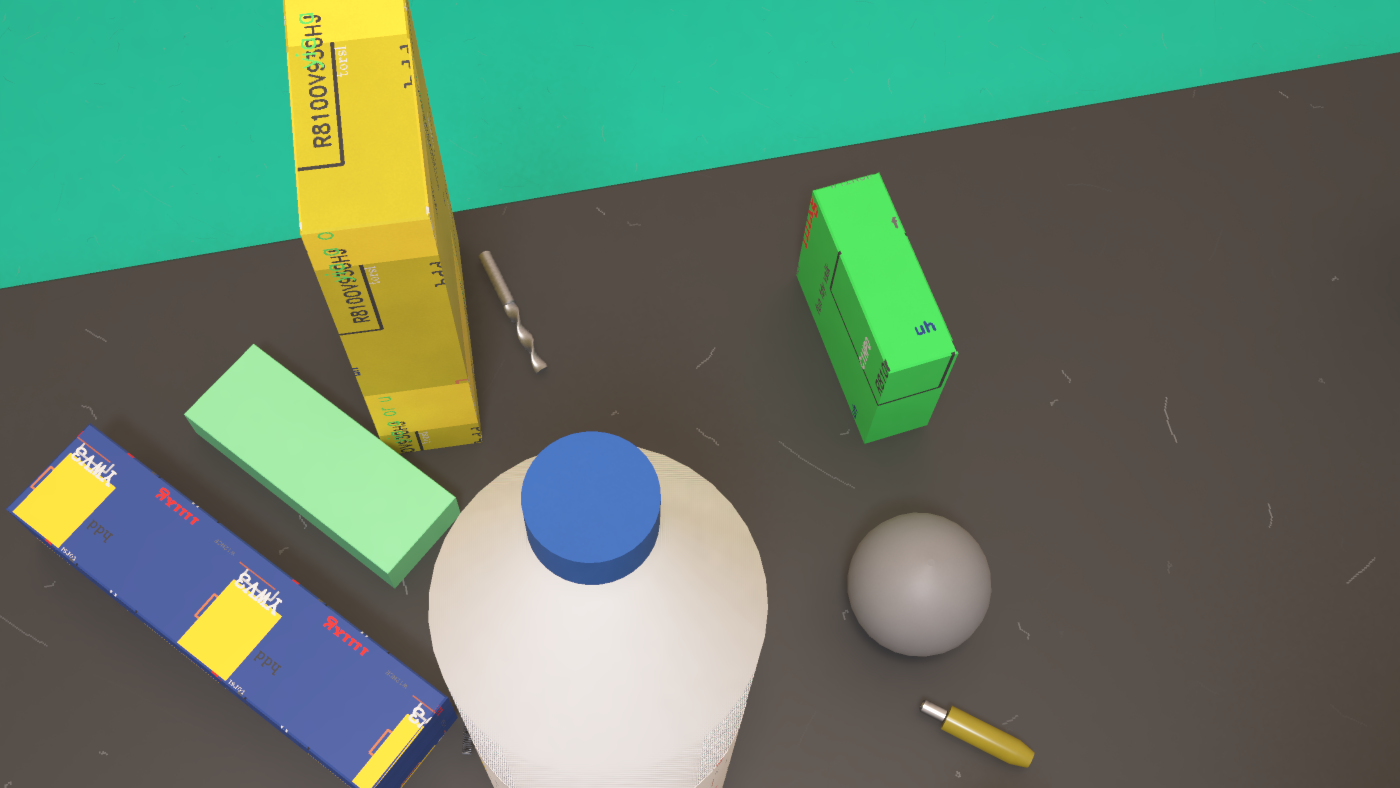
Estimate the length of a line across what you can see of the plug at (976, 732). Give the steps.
True size ~ 4.8 cm
Endpoints: (921, 704), (1031, 760)
Size in pixels = sqrt((1031 - 921)**2 + (760 - 704)**2) = 123 px
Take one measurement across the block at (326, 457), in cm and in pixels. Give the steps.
True size ~ 4.3 cm
Endpoints: (290, 505), (355, 421)
Size in pixels = sqrt((355 - 290)**2 + (505 - 421)**2) = 106 px
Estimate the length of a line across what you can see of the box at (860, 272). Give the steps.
True size ~ 11.1 cm
Endpoints: (826, 187), (922, 425)
Size in pixels = sqrt((922 - 826)**2 + (425 - 187)**2) = 257 px
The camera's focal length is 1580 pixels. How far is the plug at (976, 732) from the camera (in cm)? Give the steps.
Depth = focal length * true size / size in pixels = 1580 * 4.8 / 123 = 61.7 cm
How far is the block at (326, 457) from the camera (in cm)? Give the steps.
Depth = focal length * true size / size in pixels = 1580 * 4.3 / 106 = 64.1 cm
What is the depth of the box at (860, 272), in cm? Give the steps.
Depth = focal length * true size / size in pixels = 1580 * 11.1 / 257 = 68.2 cm
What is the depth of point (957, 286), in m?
0.716
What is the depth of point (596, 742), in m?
0.386
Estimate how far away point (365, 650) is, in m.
0.601
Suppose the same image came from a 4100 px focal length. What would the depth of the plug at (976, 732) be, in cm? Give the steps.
Depth = focal length * true size / size in pixels = 4100 * 4.8 / 123 = 160.0 cm
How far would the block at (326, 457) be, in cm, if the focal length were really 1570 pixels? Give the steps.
Depth = focal length * true size / size in pixels = 1570 * 4.3 / 106 = 63.7 cm
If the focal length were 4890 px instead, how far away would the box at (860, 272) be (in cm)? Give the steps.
Depth = focal length * true size / size in pixels = 4890 * 11.1 / 257 = 211.2 cm
